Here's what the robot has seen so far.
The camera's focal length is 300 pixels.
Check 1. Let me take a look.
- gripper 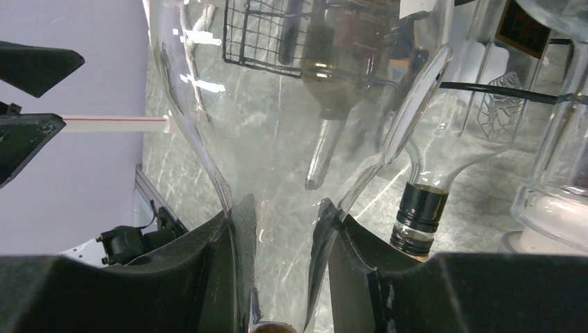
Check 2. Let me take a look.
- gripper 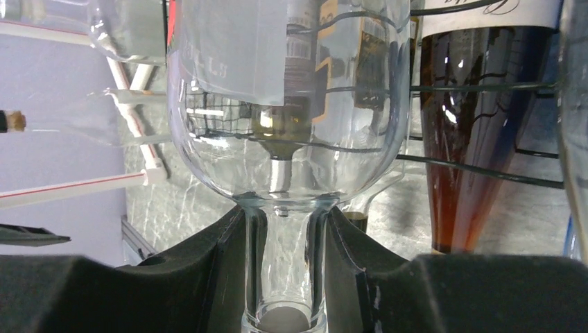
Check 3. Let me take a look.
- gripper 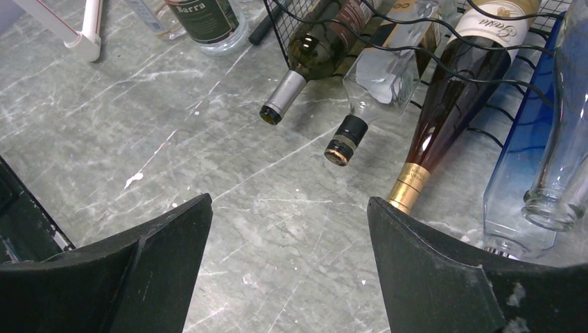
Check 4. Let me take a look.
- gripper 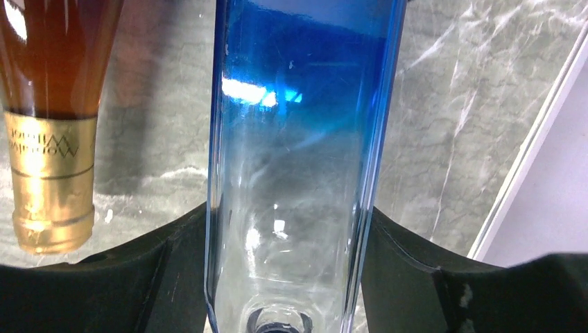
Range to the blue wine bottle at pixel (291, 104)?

105 millimetres

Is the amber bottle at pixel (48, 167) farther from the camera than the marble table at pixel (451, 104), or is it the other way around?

the marble table

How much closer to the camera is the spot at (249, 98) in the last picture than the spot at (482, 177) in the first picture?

134 millimetres

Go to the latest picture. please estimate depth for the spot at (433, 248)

82 millimetres

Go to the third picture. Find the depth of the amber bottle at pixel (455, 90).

333 millimetres

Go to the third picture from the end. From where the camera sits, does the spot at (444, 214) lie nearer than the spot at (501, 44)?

no

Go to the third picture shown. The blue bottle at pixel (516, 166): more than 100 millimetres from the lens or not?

yes

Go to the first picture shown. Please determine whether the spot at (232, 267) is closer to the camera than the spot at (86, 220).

yes

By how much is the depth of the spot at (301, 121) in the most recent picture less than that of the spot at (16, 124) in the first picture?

128 millimetres

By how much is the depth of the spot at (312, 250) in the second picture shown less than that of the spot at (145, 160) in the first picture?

702 millimetres

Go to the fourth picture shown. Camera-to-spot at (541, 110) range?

216 millimetres

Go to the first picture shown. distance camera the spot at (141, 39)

723 millimetres

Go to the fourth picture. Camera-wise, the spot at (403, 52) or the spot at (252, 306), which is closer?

the spot at (252, 306)

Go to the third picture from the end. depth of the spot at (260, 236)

110 millimetres

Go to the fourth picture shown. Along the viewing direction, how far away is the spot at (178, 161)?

177 millimetres

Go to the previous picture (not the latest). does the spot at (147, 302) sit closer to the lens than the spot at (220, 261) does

yes

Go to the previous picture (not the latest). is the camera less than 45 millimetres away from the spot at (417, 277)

no

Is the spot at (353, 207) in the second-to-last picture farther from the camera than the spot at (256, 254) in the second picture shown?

yes

